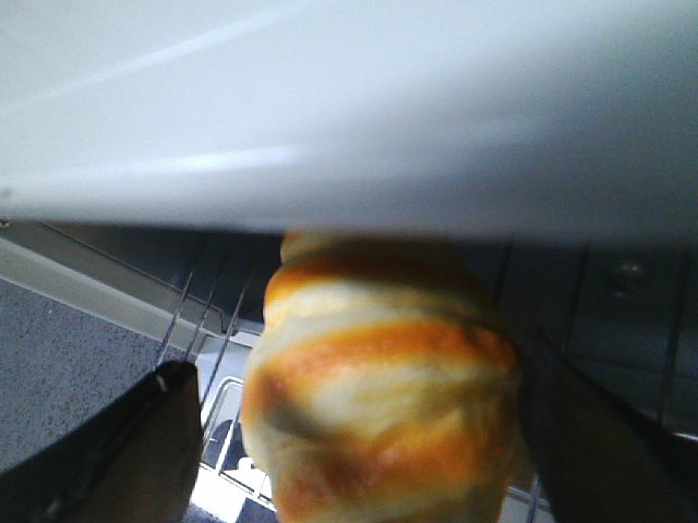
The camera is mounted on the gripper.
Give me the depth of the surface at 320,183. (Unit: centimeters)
6.8 cm

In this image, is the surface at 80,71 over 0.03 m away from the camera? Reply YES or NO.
YES

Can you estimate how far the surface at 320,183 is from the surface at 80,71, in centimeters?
3.8 cm

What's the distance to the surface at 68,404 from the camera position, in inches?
16.6 in

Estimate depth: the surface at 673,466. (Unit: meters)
0.071 m

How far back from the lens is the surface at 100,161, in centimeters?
8.1 cm

